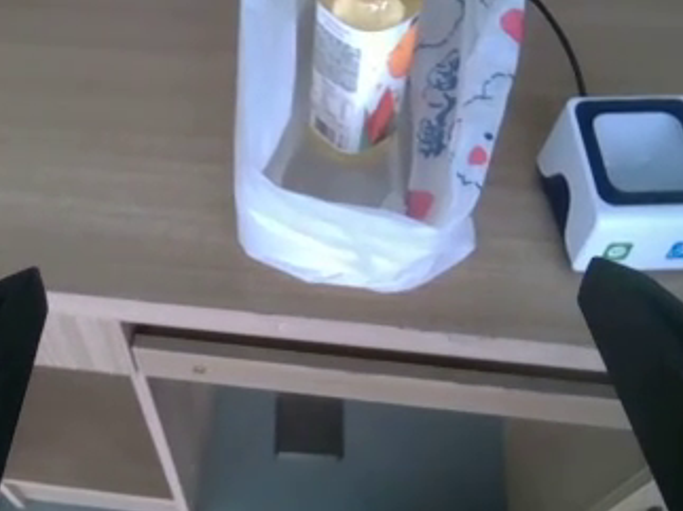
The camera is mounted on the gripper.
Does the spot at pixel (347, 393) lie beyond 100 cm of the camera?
no

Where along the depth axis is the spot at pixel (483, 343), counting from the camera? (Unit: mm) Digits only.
477

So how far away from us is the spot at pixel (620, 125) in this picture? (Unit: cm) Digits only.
51.9

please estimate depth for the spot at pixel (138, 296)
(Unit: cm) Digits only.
45.9

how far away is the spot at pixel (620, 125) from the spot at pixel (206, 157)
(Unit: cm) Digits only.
29.6

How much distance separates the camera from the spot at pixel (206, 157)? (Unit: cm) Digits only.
54.6

